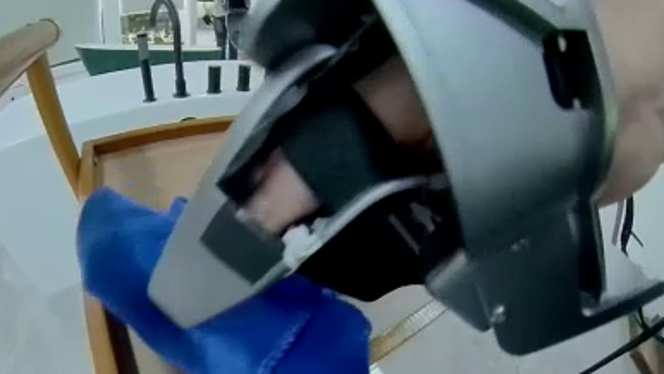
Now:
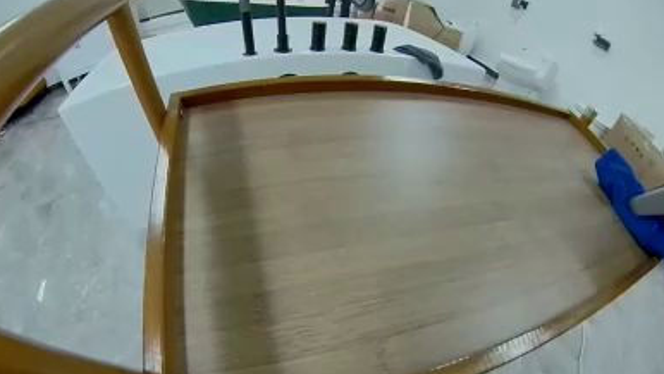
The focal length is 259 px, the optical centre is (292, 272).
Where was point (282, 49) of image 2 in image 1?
[181, 93]
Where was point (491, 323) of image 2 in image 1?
[403, 301]
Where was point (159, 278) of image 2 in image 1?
[101, 321]
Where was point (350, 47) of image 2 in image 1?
[244, 88]
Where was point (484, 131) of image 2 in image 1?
hidden
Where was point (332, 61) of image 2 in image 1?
[228, 102]
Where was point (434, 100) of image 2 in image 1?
hidden
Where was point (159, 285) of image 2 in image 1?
[102, 327]
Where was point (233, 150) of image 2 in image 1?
[150, 195]
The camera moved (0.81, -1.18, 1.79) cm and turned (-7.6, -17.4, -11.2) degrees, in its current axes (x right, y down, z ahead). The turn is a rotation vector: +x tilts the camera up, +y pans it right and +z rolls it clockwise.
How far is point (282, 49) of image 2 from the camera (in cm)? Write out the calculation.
Match in image 1: (181, 93)
Lens distortion: too large to triangulate
Depth: about 61.2 cm
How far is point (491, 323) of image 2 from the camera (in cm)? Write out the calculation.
Match in image 1: (403, 301)
Lens distortion: too large to triangulate
Depth: about 14.1 cm
